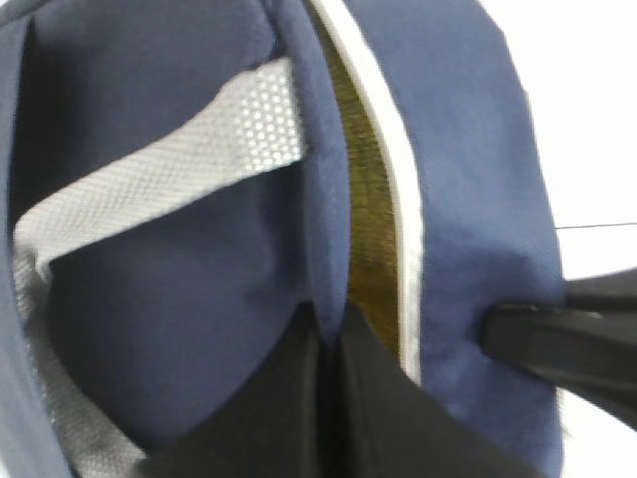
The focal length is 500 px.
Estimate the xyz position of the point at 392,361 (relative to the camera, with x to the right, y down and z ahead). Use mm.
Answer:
(13, 22, 92)

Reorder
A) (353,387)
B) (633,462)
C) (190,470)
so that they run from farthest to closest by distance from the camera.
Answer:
(633,462) → (353,387) → (190,470)

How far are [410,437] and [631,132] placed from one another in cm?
69.2

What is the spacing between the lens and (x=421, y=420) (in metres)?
0.07

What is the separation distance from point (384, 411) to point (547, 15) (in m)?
0.58

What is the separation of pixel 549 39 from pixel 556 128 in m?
0.13

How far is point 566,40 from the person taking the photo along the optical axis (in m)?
0.55

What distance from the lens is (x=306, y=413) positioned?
0.07m

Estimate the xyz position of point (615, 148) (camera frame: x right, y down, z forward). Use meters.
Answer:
(0.380, -0.115, 0.649)

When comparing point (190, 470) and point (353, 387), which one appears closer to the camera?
point (190, 470)

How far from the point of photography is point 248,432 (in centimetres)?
6.7

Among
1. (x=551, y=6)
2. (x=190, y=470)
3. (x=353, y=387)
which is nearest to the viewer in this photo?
(x=190, y=470)

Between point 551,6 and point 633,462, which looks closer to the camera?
point 551,6

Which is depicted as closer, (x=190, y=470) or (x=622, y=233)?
(x=190, y=470)

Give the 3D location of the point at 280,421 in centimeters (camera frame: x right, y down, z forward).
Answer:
(-0.5, 2.5, 7.1)

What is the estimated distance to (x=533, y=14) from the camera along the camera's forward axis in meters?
0.54

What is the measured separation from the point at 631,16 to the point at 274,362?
2.003ft

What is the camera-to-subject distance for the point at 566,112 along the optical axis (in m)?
0.62

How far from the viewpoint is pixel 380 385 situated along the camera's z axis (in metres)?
0.08

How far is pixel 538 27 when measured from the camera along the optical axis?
54.7 cm

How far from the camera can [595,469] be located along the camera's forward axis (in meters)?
0.71

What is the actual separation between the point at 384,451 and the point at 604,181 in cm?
74.4

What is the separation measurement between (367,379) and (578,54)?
60.3cm
